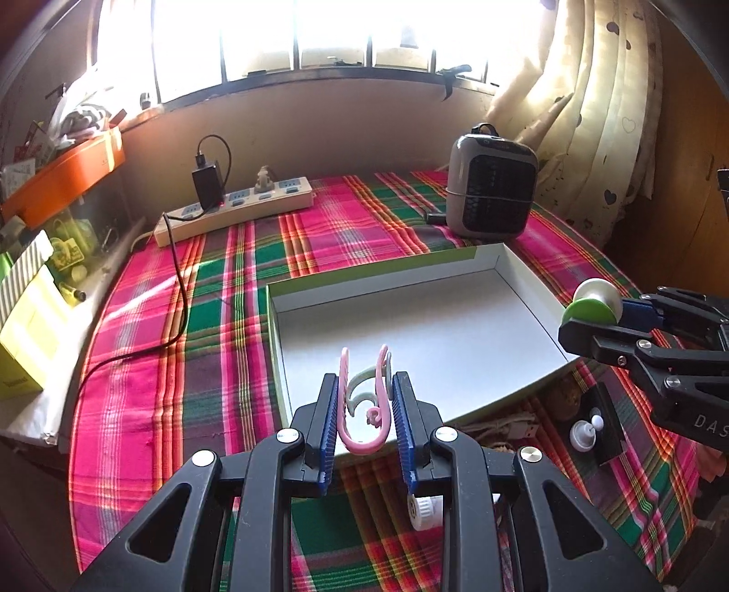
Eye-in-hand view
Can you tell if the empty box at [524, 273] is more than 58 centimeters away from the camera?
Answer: no
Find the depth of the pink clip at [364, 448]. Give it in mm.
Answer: The camera is 96 millimeters from the pink clip at [364, 448].
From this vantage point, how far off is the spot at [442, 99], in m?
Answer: Roughly 0.447 meters.
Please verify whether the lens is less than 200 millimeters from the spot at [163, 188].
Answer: no
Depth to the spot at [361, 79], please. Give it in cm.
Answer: Roughly 39.7 centimeters from the viewpoint.
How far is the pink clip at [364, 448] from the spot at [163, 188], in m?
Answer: Looks like 0.590 meters.
